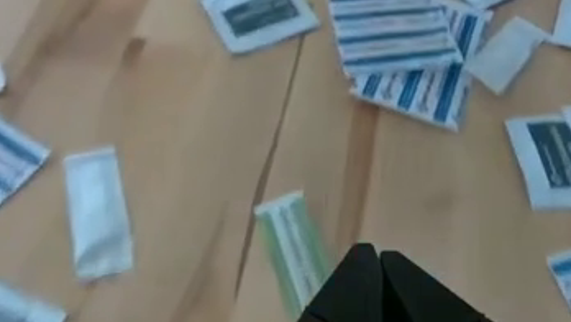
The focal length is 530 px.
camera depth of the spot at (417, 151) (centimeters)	23.7
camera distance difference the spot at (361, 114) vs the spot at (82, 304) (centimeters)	4.5
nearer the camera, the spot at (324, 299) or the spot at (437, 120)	spot at (324, 299)
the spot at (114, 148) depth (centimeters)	24.2
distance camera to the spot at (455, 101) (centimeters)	25.2
